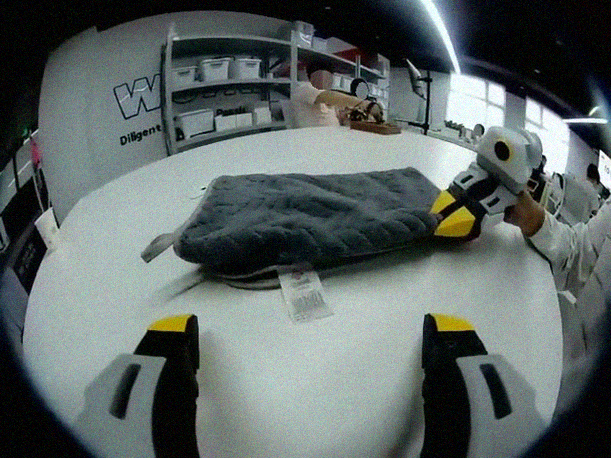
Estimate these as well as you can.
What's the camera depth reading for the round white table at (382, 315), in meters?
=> 0.134m.
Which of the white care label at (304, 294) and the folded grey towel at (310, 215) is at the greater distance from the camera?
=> The folded grey towel.
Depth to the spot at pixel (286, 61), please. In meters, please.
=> 2.203m.
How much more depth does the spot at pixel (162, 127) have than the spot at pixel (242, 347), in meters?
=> 1.549m.
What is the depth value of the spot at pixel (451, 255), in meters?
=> 0.184m.
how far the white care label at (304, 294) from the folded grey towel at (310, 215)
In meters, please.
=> 0.077m.
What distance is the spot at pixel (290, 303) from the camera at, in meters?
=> 0.146m.
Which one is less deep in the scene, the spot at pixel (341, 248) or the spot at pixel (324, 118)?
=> The spot at pixel (341, 248).
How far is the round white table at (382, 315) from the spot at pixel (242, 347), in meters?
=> 0.103m.
